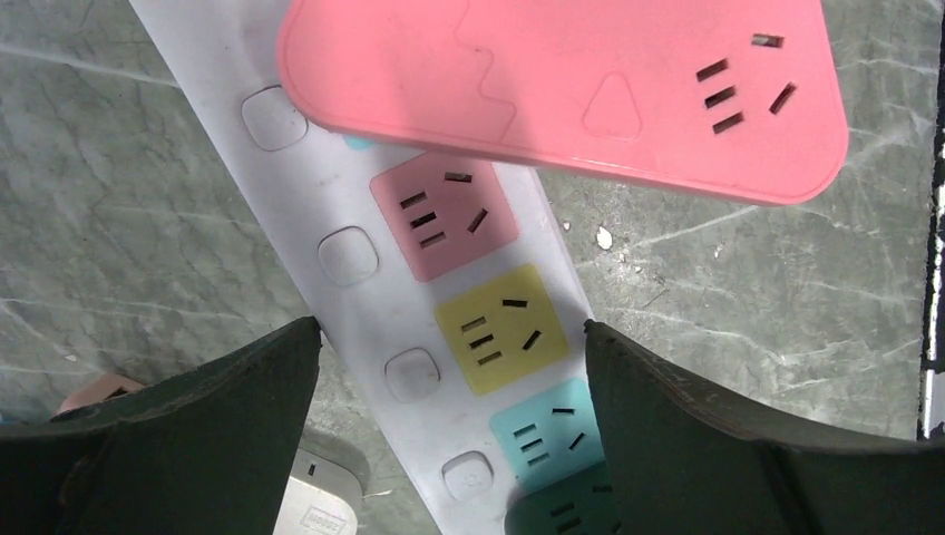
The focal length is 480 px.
With respect to the gripper tips, the lateral displacement of the pink adapter at 671,94 is 5.1 cm to the right.
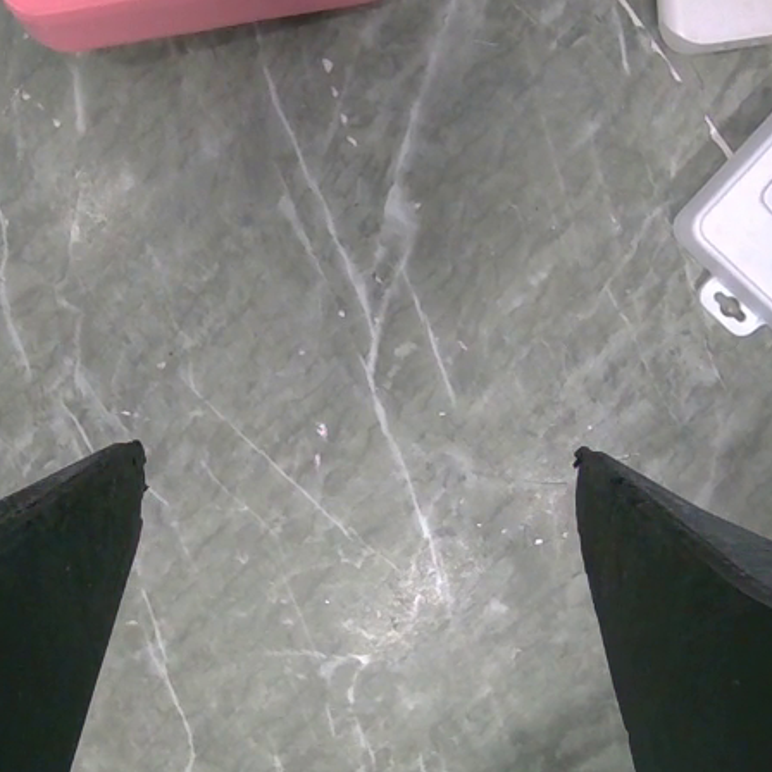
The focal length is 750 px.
With respect to the gripper tips, the lateral displacement of the white power strip at 757,214 is 13.3 cm to the right.
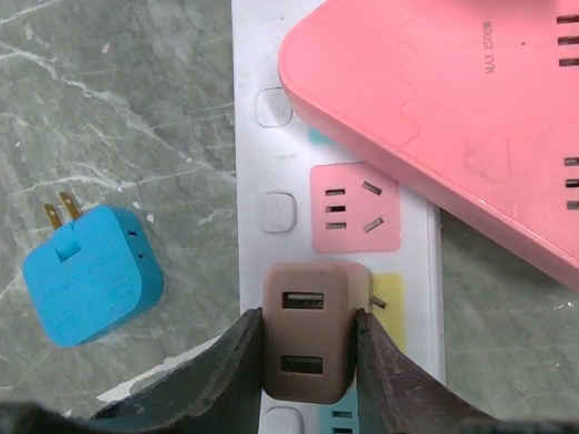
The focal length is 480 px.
With respect to the gripper tips, the lateral displacement of the blue plug is 11.3 cm to the left.
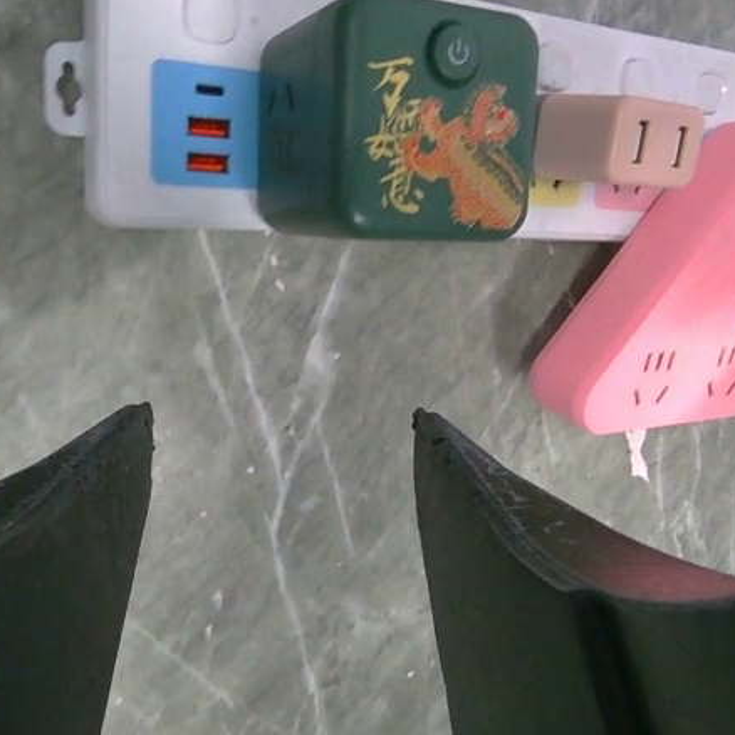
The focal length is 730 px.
With respect to the gripper tips, the lateral displacement of the white power strip is 3.7 cm to the left.
